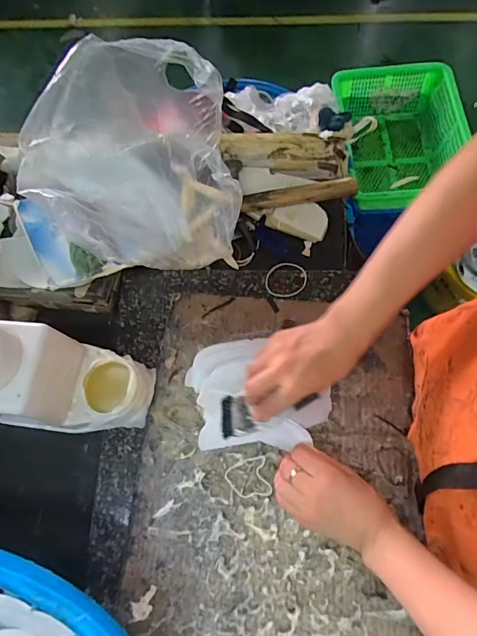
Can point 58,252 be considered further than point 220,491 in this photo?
Yes

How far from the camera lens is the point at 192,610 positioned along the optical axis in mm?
450

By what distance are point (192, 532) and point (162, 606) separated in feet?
0.254

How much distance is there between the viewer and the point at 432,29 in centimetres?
169.7

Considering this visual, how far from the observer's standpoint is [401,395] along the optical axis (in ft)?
1.758

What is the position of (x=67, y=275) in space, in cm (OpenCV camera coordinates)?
(-22.1, -5.5, 54.2)

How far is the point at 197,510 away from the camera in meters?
0.486

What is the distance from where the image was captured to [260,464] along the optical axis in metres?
0.500

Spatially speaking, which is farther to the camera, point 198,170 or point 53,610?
point 198,170

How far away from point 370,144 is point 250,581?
1.023 meters

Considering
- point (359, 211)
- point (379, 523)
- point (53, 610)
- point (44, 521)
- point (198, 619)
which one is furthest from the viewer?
point (359, 211)

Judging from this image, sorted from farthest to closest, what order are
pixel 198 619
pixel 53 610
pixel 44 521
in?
pixel 44 521 → pixel 198 619 → pixel 53 610

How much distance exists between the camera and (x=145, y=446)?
0.515m

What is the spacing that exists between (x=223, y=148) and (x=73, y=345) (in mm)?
355

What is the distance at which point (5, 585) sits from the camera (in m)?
0.339

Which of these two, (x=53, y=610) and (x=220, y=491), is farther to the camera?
(x=220, y=491)

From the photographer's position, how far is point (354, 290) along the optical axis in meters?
0.416

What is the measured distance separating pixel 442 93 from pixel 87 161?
91.5cm

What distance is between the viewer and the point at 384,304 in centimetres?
41.3

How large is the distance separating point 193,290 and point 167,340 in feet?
0.263

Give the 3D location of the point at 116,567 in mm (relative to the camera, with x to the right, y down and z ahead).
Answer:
(-138, 282, 473)

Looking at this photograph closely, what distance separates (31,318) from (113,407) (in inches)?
7.97

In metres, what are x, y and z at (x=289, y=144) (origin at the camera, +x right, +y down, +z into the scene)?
(0.075, -0.254, 0.614)
